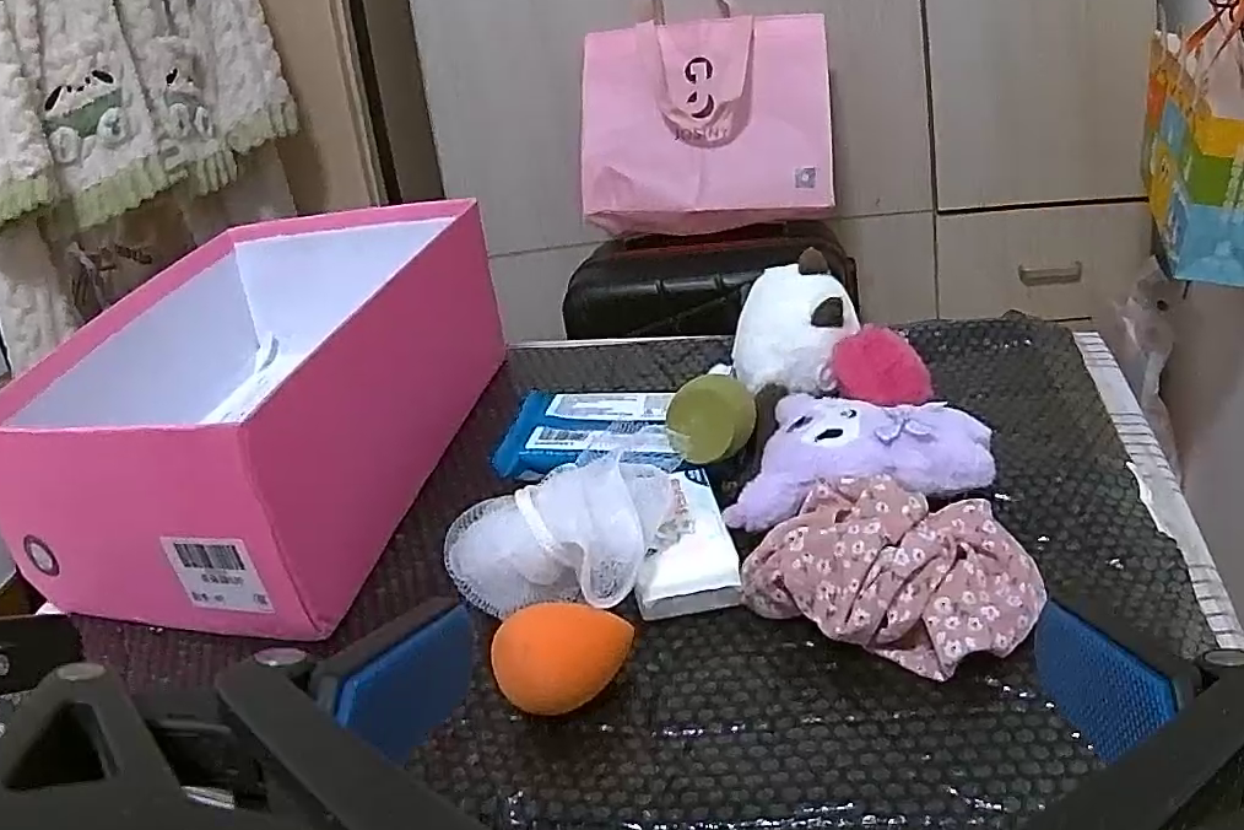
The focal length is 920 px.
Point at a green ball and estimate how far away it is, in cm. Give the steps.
Location: (713, 416)
Opposite edges: (675, 449), (748, 389)
Size in the image = sqrt((748 - 675)^2 + (449 - 389)^2) = 94 px
Actual size ≈ 4.3 cm
Distance = focal length * actual size / size in the image = 920 * 4.3 / 94 = 42.1 cm
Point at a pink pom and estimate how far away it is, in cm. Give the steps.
Location: (879, 367)
Opposite edges: (832, 354), (931, 378)
Size in the image = sqrt((931 - 832)^2 + (378 - 354)^2) = 102 px
Actual size ≈ 5.0 cm
Distance = focal length * actual size / size in the image = 920 * 5.0 / 102 = 45.1 cm
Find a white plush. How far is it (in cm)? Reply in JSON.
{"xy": [796, 318], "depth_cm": 46.9}
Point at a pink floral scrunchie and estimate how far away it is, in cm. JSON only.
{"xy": [894, 576], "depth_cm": 30.9}
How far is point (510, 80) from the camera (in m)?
1.18
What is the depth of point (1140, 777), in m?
0.07
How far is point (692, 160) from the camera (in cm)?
109.7
